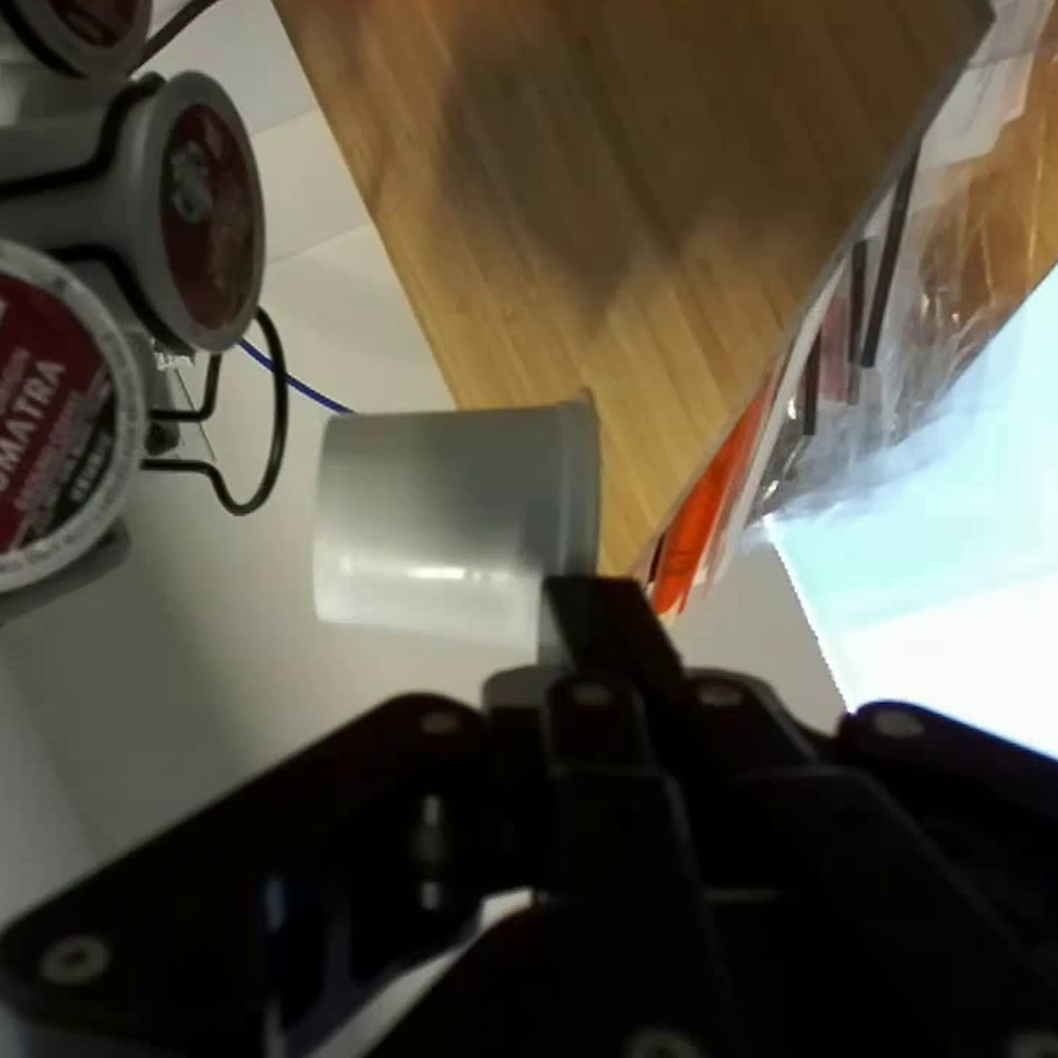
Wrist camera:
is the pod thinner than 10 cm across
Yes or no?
Yes
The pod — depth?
17.8 cm
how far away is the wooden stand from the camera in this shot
29.1 cm
